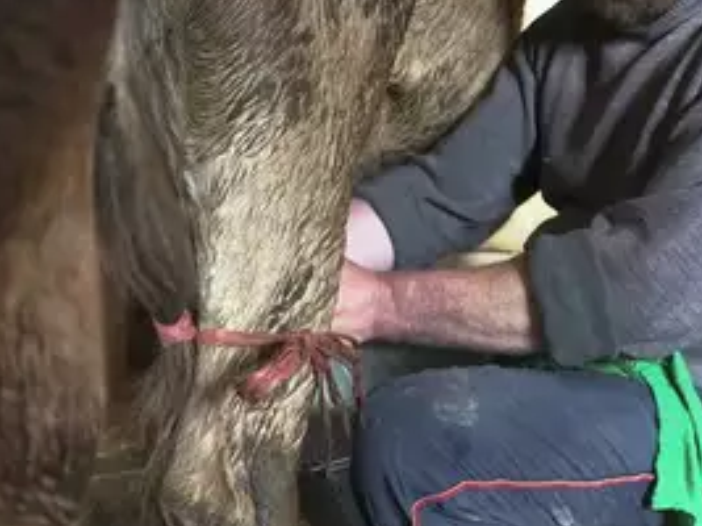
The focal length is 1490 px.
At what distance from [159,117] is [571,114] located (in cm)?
117

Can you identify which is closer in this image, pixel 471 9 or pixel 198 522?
pixel 198 522

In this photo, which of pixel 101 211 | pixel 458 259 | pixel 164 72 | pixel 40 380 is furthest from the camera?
pixel 458 259

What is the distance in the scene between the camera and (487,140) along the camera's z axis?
7.85 feet

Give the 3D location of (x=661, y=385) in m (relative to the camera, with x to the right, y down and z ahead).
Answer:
(0.43, 0.17, 2.08)

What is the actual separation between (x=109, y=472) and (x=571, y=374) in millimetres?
1149

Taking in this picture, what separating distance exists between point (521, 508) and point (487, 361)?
321 mm

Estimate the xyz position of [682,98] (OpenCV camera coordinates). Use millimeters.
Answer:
(448, -223, 2043)

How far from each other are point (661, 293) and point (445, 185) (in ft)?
1.98

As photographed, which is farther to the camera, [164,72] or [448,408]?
[448,408]

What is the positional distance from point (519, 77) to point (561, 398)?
568mm

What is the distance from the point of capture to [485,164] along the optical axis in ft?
7.88

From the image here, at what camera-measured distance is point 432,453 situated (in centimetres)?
207

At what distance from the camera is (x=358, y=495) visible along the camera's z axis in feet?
7.10

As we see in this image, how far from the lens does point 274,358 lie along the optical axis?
5.97 feet

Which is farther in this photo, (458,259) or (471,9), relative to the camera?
(458,259)

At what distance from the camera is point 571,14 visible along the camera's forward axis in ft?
7.67

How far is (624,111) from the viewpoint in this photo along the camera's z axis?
7.09 feet

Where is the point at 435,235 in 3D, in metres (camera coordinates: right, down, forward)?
(0.14, -0.04, 2.43)

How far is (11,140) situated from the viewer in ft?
2.29

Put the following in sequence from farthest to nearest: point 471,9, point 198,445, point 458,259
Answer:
point 458,259 > point 471,9 > point 198,445

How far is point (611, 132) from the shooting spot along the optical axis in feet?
7.17

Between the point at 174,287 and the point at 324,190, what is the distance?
690 mm
